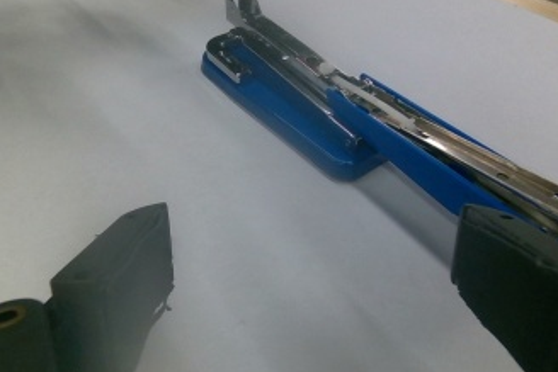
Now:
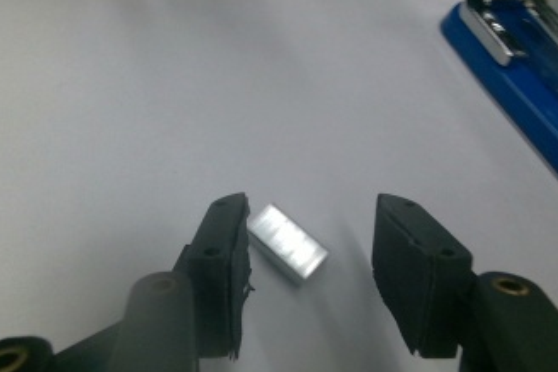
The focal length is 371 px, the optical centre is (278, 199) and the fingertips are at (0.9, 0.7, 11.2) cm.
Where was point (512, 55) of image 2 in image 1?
[240, 75]
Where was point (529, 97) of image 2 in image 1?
[260, 99]
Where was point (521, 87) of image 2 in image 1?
[253, 93]
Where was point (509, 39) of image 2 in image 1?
[236, 66]
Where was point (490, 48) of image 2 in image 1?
[229, 74]
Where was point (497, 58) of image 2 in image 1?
[234, 80]
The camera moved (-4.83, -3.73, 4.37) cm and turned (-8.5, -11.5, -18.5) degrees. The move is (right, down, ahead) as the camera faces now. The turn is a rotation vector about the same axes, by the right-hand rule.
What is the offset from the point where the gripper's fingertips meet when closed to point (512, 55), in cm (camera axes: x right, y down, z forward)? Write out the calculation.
In image 1: (240, 75)
Lens distortion: small
Corrected for the turn = (240, 75) rotated by (8.5, 11.5, 18.5) degrees = (367, 15)
Disparity in x = 367 − 512 = -145 px
Pixels from centre = 367 − 278 = 89 px
Depth = (focal length × move right − pixels from centre × move ahead) / disparity = (371 × (-4.83) − 89 × 4.37) / (-145) = (-1791.93 − 388.93) / (-145) = -2180.86 / (-145) = 15.0 cm
Right of the camera ≈ 9.6 cm
Down from the camera ≈ -5.9 cm
From the fingertips = (right, down, depth) − fingertips = (9.6, -5.9, 15.0) − (0.9, 0.7, 11.2) = (8.7, -6.6, 3.8) cm
Would closing now pinch that exact spot? no
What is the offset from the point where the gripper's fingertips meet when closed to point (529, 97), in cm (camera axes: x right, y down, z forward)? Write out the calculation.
In image 1: (260, 99)
Lens distortion: small
Corrected for the turn = (260, 99) rotated by (8.5, 11.5, 18.5) degrees = (379, 47)
Disparity in x = 379 − 529 = -150 px
Pixels from centre = 379 − 278 = 101 px
Depth = (focal length × move right − pixels from centre × move ahead) / disparity = (371 × (-4.83) − 101 × 4.37) / (-150) = (-1791.93 − 441.37) / (-150) = -2233.3 / (-150) = 14.9 cm
Right of the camera ≈ 10.2 cm
Down from the camera ≈ -4.2 cm
From the fingertips = (right, down, depth) − fingertips = (10.2, -4.2, 14.9) − (0.9, 0.7, 11.2) = (9.3, -4.9, 3.7) cm
Would closing now pinch that exact spot? no
